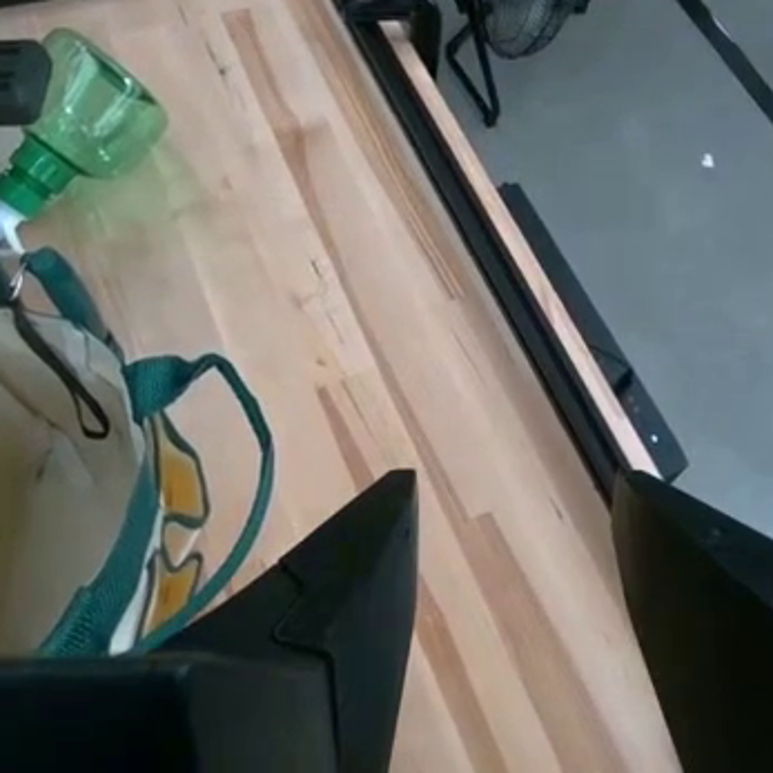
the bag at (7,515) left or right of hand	left
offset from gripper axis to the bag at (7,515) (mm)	left 259 / down 155
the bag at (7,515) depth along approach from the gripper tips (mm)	244
